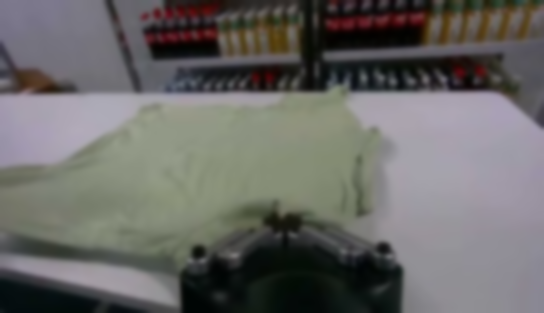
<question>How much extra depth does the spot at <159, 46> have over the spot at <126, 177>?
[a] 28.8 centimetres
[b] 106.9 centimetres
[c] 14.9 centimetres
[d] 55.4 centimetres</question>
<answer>b</answer>
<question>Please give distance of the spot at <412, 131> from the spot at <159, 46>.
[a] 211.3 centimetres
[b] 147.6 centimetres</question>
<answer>b</answer>
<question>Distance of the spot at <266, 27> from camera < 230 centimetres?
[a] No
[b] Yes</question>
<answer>b</answer>
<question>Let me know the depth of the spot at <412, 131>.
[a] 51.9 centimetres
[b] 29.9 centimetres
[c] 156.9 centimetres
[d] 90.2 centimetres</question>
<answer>a</answer>
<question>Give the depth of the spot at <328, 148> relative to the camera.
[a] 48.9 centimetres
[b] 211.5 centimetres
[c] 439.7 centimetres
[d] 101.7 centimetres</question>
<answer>a</answer>
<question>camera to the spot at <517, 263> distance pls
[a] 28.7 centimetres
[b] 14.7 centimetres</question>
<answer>a</answer>
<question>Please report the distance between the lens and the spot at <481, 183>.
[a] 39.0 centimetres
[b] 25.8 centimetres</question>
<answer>a</answer>
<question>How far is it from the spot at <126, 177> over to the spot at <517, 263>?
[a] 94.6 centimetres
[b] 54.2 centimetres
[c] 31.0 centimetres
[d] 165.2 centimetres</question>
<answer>b</answer>
